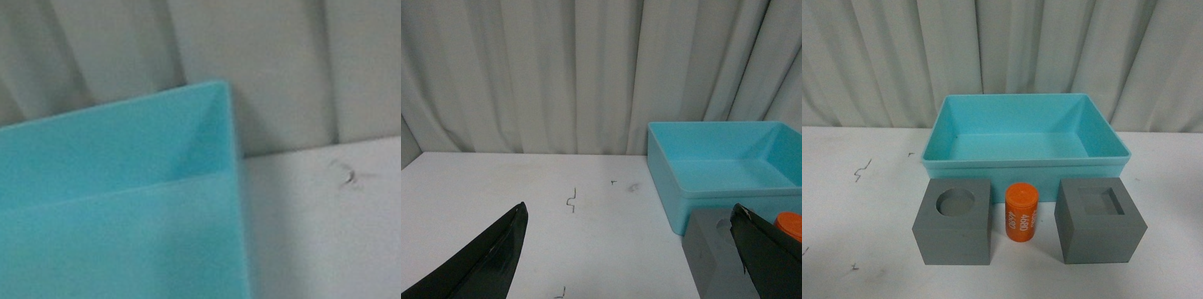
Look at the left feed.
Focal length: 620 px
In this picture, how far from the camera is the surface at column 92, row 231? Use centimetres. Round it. I'd estimate 56 cm.
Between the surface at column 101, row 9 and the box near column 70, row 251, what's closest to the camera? I'd say the surface at column 101, row 9.
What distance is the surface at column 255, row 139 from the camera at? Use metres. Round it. Maybe 0.57 m.
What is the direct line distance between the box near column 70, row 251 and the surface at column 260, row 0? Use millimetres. Looks like 272 mm.
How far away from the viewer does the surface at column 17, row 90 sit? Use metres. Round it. Maybe 0.51 m.
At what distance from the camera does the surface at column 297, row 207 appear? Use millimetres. 532 mm.
